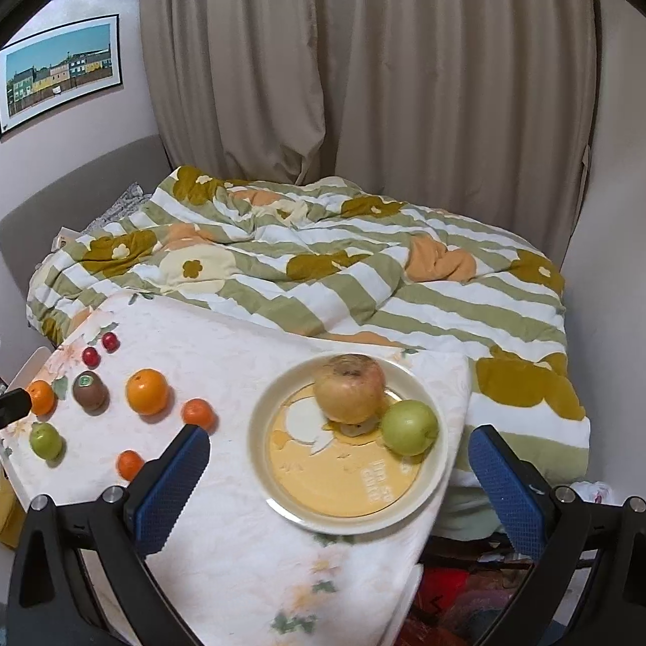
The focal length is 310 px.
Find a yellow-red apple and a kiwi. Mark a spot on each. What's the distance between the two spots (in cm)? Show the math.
Yellow-red apple: pixel (350, 393), depth ≈ 27.8 cm
Kiwi: pixel (90, 390), depth ≈ 31.0 cm
Gap in the image plane ≈ 34.3 cm
Depth gap = 31.0 − 27.8 = 3.2 cm
Total distance = √(gap in the image plane² + depth gap²) = √(34.3² + 3.2²) = 34.4 cm
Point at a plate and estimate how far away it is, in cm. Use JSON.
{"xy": [286, 505], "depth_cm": 24.1}
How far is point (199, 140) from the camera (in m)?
1.28
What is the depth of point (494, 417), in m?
0.44
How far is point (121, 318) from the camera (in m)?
0.46
